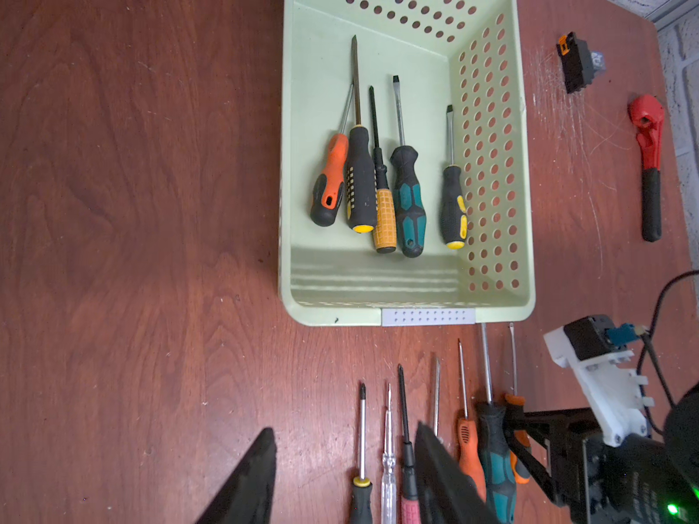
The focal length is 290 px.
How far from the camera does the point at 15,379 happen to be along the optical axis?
0.19 m

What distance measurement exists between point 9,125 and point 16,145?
0.046 ft

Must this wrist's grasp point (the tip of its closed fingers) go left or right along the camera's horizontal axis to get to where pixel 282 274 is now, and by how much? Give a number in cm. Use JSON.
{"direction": "left", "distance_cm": 4.0}

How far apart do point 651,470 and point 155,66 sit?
1.514 feet

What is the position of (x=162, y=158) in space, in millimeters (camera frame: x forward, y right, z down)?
(234, -149, -77)

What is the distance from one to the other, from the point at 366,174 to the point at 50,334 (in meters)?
0.26

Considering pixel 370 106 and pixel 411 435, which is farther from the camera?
pixel 370 106

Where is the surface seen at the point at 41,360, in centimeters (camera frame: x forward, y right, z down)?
(19.5, -20.6, 6.2)

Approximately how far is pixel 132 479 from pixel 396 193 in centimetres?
29.9

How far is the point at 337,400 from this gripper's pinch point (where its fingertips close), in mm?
178

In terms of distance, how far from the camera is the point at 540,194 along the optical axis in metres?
0.39

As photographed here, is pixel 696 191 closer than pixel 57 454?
No

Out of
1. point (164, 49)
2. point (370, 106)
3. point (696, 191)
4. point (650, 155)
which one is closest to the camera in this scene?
point (164, 49)

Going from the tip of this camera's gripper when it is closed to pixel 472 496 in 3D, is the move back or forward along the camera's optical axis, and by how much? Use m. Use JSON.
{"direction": "back", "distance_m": 0.032}

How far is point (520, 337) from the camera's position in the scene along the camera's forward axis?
0.34m

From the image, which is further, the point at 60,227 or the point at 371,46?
the point at 371,46

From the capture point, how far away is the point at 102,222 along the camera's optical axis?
21.6 centimetres

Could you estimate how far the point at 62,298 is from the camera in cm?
20.2

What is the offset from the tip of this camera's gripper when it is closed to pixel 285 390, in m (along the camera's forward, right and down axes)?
(0.151, -0.054, 0.050)

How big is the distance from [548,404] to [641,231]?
1.059 feet

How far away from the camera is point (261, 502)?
2.79 inches

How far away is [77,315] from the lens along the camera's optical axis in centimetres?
20.4

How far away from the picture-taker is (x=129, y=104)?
23.0cm

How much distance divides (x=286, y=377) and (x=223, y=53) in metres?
0.27

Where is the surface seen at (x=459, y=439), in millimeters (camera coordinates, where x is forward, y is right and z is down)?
(291, 110, 166)

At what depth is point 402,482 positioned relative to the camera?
0.27 meters

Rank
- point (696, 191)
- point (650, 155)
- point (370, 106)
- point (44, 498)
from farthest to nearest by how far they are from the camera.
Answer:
point (696, 191), point (650, 155), point (370, 106), point (44, 498)
